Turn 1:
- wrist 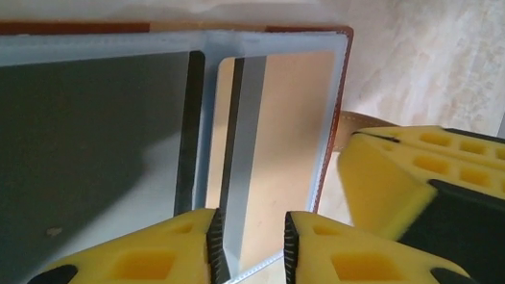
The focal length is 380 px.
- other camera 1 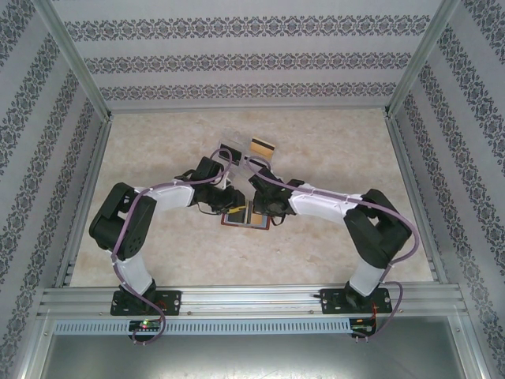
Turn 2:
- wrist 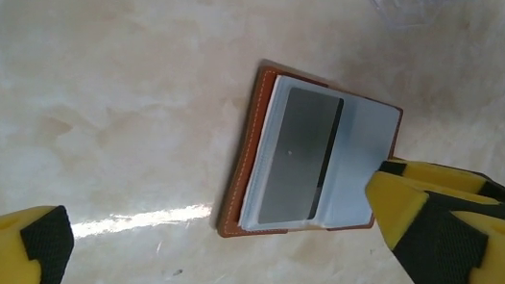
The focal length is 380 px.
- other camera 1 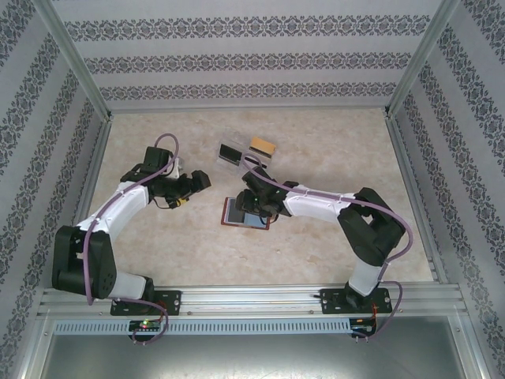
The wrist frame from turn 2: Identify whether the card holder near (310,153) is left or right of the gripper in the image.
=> right
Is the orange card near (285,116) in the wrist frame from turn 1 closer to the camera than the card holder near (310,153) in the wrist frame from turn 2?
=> yes
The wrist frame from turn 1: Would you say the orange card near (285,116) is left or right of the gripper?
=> right
